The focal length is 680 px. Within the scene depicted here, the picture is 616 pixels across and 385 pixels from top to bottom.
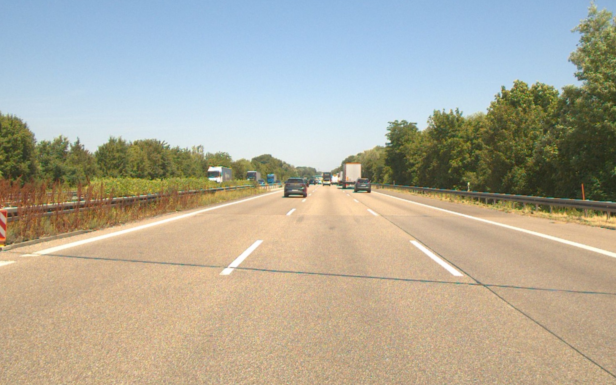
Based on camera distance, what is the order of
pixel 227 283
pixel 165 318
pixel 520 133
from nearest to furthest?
1. pixel 165 318
2. pixel 227 283
3. pixel 520 133

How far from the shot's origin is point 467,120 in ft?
253

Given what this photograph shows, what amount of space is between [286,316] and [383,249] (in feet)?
23.3

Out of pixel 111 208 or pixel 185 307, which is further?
pixel 111 208

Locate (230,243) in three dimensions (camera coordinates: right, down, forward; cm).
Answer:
(-173, 110, 1548)

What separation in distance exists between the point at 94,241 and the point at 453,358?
1155cm

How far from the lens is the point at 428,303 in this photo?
819cm

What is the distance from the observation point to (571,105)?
39.8 meters

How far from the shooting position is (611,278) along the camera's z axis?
402 inches

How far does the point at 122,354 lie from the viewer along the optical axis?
588cm

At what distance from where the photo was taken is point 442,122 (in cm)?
7609

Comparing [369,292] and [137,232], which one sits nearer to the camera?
[369,292]

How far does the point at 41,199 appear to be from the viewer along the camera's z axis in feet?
60.2

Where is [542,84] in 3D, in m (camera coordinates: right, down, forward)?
(18.71, -8.18, 53.45)

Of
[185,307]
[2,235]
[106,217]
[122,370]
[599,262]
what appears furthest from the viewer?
[106,217]

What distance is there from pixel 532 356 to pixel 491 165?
49.0m

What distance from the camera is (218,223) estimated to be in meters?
22.0

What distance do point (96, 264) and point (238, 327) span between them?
544 centimetres

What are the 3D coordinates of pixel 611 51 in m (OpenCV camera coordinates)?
(14.65, -6.50, 32.04)

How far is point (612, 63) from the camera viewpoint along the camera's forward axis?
31167 mm

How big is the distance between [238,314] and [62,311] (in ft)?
6.46

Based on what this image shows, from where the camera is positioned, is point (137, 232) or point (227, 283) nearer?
point (227, 283)

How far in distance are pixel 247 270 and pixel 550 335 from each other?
18.0 ft
